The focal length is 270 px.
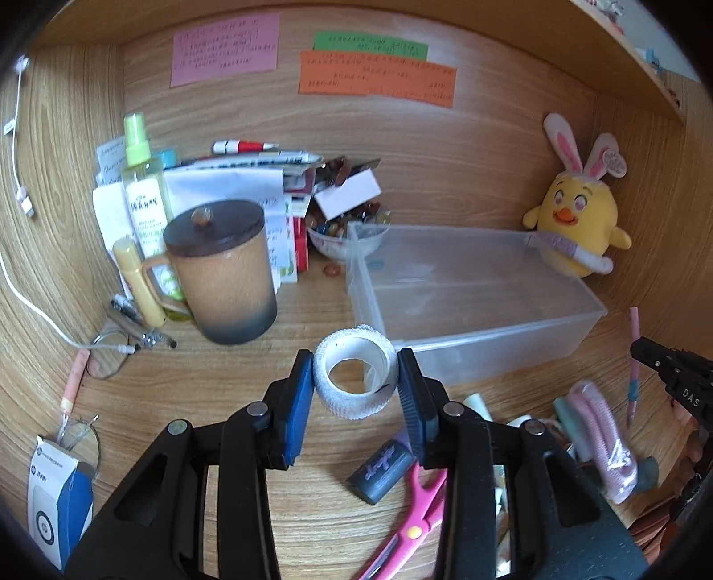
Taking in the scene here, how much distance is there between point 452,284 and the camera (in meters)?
0.334

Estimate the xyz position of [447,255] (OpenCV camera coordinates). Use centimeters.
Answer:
(11.0, -4.0, 31.9)

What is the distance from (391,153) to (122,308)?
1.345 ft

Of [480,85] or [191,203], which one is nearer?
[191,203]

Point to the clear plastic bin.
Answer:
[473, 304]

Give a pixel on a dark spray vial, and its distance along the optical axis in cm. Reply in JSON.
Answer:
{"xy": [379, 469], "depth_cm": 14.4}

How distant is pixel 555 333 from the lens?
0.647ft

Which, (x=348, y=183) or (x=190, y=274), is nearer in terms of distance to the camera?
(x=190, y=274)

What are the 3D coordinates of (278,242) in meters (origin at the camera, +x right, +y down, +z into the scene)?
(-0.086, -0.051, 0.286)

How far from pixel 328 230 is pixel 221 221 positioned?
0.465 feet

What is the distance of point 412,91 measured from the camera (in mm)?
291

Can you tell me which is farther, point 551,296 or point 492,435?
point 551,296

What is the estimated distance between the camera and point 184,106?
0.815 feet

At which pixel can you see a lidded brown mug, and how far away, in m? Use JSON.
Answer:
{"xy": [223, 277], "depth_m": 0.191}

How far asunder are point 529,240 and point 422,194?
0.566ft

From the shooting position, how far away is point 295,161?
243mm

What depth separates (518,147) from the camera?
352 mm

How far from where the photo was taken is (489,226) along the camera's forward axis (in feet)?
1.460

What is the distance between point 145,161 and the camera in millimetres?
157

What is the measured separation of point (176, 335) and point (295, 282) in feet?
0.507

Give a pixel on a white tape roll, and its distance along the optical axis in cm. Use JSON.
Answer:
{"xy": [355, 377], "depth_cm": 22.9}
